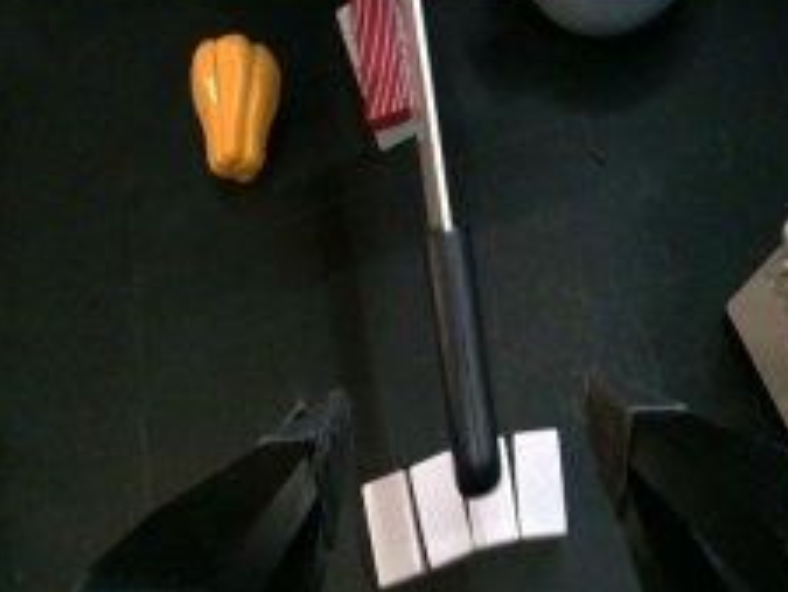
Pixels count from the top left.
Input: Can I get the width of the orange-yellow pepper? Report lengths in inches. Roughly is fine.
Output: Around 2 inches
